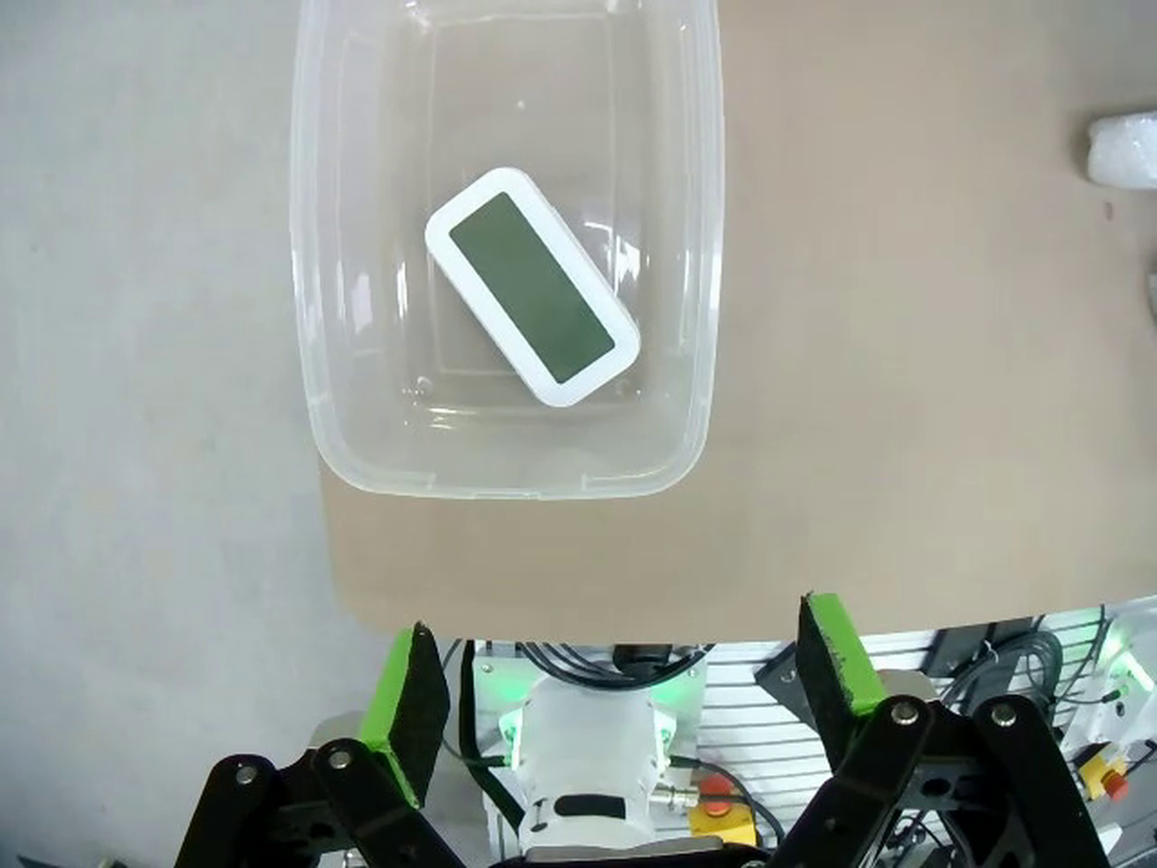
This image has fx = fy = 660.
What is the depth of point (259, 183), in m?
1.204
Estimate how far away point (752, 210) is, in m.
0.390
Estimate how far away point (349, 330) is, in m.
0.358
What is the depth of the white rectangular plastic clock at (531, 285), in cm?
37.7
